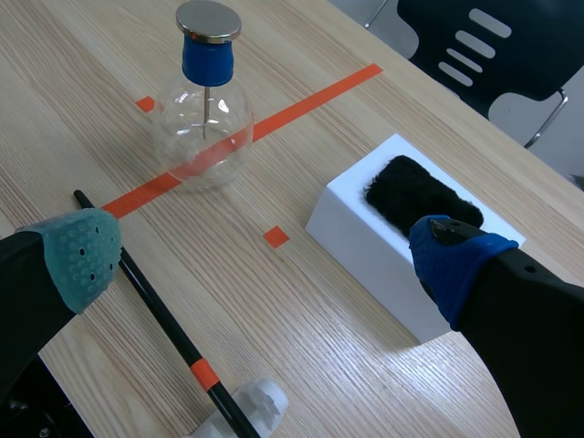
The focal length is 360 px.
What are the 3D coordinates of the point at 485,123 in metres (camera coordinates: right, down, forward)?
(0.279, -0.138, 0.525)

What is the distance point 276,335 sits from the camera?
0.998 feet

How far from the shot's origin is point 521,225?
433mm

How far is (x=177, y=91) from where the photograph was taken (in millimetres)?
298

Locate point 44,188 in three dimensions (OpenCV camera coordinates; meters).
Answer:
(-0.234, -0.026, 0.326)

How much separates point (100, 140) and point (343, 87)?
31.4cm

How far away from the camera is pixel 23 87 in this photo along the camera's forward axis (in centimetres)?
37.8

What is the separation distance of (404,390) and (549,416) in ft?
0.865

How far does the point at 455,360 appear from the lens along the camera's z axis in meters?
0.326

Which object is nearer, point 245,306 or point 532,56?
point 245,306

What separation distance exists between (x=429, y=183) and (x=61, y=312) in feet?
0.944

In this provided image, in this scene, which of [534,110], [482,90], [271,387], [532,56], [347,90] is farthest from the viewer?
[534,110]

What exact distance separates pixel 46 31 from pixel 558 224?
679 mm

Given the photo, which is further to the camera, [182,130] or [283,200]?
[283,200]

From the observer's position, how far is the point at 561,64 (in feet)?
2.556

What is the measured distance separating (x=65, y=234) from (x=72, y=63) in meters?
0.427

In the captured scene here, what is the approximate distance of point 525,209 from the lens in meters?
0.449

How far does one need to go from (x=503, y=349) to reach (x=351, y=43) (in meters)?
0.567

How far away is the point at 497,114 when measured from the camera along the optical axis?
4.693ft

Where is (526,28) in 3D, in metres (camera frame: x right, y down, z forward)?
(0.519, -0.426, 0.797)

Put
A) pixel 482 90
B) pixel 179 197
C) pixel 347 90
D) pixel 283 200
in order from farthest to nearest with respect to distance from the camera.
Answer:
pixel 482 90
pixel 347 90
pixel 283 200
pixel 179 197

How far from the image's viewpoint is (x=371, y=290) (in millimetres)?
336

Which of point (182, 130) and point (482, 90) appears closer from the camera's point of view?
point (182, 130)
